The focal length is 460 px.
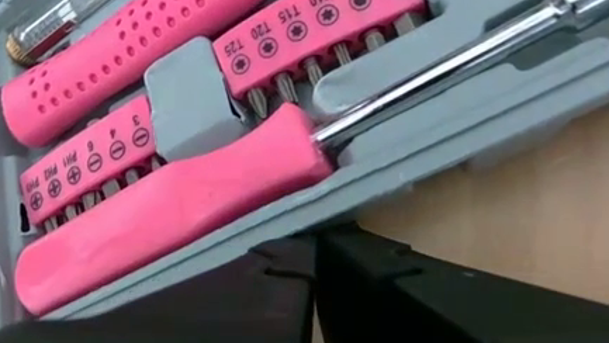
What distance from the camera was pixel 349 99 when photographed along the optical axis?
0.098 metres

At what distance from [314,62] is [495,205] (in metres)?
0.051

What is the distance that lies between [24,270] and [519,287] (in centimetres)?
11.6

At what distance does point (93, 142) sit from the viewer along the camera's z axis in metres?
0.122

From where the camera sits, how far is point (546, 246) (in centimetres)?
9.7

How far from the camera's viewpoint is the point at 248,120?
0.110 m

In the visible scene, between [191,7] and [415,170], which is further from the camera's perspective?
[191,7]

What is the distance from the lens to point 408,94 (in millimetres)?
93

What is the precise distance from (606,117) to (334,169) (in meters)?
0.058

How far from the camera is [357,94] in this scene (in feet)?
0.322

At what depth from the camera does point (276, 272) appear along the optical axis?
6.6cm

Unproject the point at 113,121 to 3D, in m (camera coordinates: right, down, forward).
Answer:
(-0.053, -0.014, 0.121)

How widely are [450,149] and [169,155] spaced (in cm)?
6.5

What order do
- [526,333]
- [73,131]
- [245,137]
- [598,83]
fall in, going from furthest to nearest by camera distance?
1. [73,131]
2. [245,137]
3. [598,83]
4. [526,333]

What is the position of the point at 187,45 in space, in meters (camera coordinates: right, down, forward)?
(-0.031, -0.034, 0.118)

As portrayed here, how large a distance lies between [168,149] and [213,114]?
0.57 inches

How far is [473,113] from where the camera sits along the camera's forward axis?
0.278ft

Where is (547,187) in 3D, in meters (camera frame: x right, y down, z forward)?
(0.051, 0.003, 0.100)

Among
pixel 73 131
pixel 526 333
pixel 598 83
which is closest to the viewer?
pixel 526 333

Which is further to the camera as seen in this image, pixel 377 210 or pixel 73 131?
pixel 73 131

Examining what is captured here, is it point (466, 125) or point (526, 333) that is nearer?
point (526, 333)

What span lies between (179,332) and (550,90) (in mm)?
73

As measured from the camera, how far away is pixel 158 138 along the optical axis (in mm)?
112
